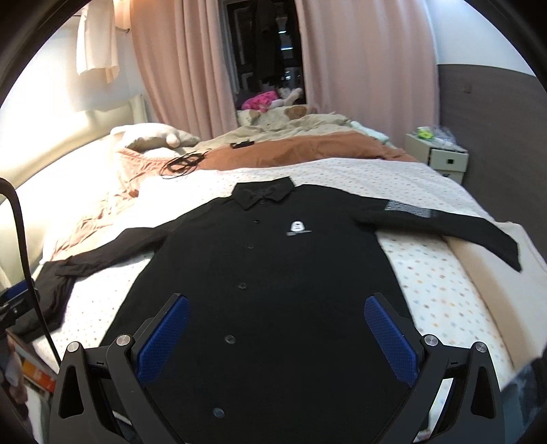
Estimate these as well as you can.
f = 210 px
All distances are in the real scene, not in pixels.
**How far do you reckon point (338, 406) is from point (270, 338)?**
Approximately 13.0 centimetres

**Is point (338, 406) nearer the camera than point (314, 124) is? Write 1 for yes and 0 for no.**
1

**Give me the range from the camera to point (134, 91).**
Approximately 125.8 centimetres

**Find the distance between point (158, 287) and the camera.**
Approximately 36.0 centimetres

**Which sits closer to the camera, point (270, 338) or point (262, 188), in this frame?**
Point (270, 338)

**I'd like the distance from the camera to point (212, 142).**
Approximately 126.0 centimetres

**Estimate, in the real 3D scene, the distance from point (134, 91) to point (262, 188).**
Approximately 182.1 centimetres

